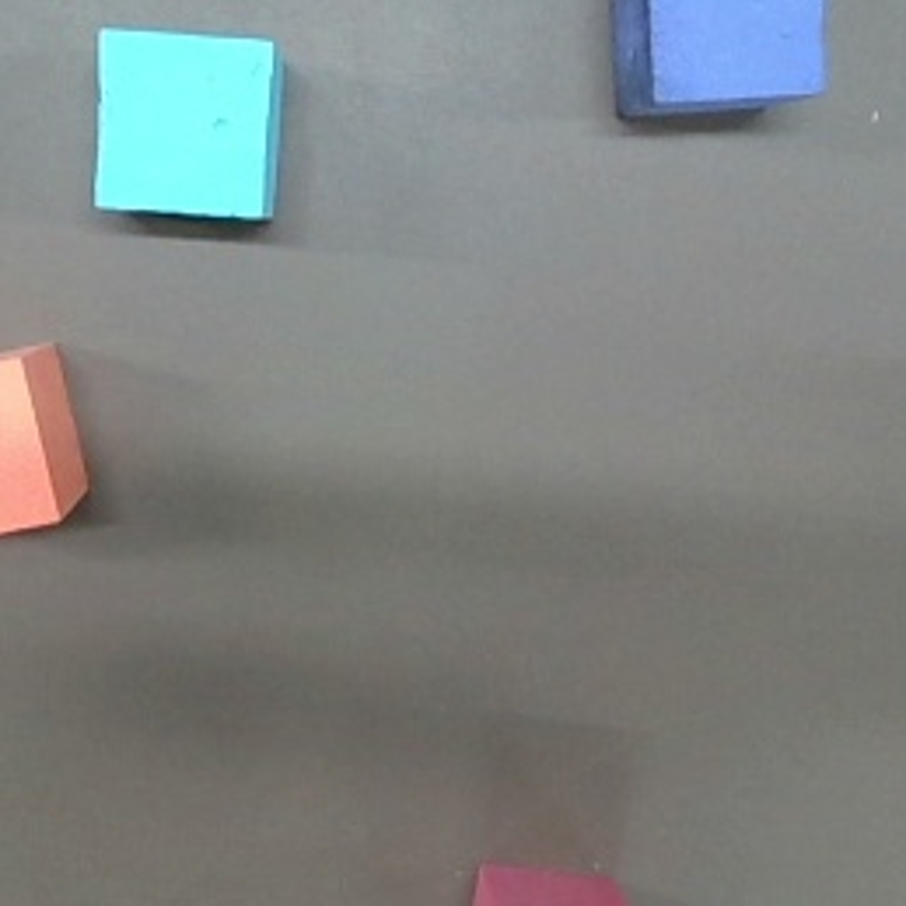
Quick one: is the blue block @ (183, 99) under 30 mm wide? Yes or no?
No.
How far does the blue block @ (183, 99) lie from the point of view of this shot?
Approximately 452 mm.
